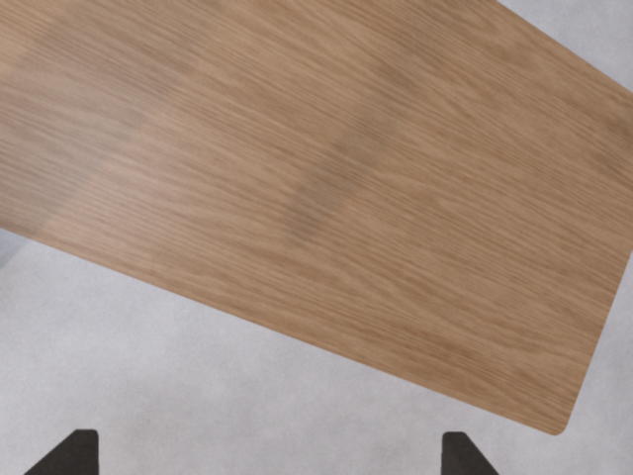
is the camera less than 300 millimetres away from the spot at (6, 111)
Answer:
yep
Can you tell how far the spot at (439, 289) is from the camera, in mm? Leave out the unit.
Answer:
239
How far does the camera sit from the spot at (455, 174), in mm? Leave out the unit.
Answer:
239
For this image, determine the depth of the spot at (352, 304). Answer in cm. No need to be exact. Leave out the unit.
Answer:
23
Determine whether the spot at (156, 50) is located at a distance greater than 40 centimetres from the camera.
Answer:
nope
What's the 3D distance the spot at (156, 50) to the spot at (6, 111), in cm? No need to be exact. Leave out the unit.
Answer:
6
